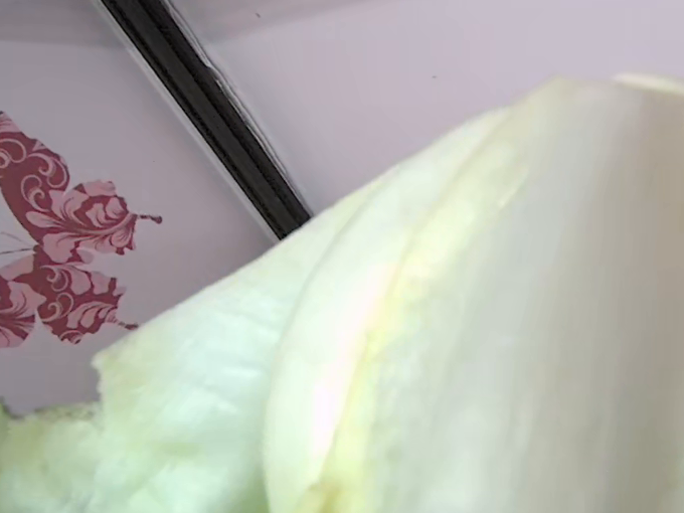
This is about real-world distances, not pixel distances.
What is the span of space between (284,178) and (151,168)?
12.5 centimetres

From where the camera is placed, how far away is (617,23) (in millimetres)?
440

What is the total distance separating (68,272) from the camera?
0.63 metres

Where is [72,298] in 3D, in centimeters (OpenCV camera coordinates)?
(-20.4, 2.9, 63.6)

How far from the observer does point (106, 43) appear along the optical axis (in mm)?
659

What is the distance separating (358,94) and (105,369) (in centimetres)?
49.4

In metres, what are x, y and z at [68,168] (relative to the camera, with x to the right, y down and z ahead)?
(-0.209, -0.070, 0.636)

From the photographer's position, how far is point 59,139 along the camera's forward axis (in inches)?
24.90

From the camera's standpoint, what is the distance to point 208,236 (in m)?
0.72

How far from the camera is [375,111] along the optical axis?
2.026ft

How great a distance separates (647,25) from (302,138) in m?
0.36

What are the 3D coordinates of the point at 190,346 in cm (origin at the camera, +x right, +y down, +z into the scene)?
(-2.4, 1.4, 13.2)

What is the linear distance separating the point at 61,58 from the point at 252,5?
0.16 m

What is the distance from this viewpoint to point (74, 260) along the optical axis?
637mm

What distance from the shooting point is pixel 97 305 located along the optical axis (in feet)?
2.12

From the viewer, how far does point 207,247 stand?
715 millimetres
